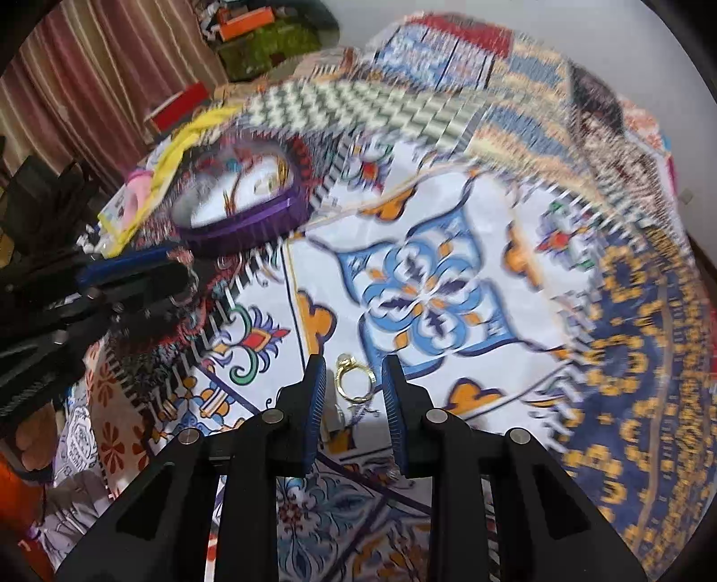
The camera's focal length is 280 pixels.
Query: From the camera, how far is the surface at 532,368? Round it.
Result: 0.12 m
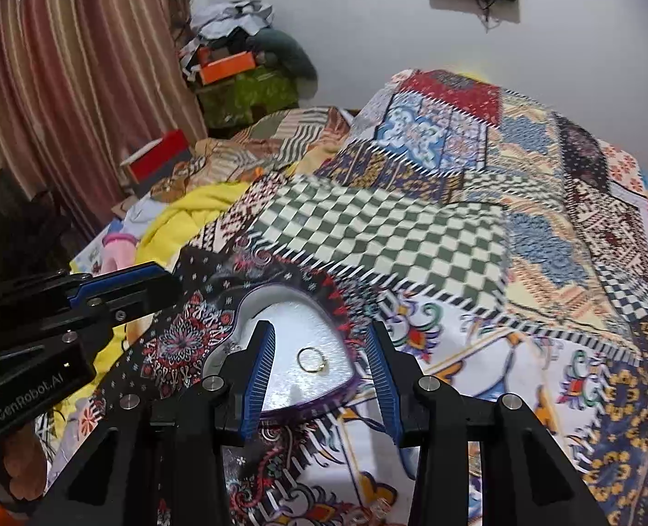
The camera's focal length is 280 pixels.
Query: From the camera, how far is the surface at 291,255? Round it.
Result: 0.26 m
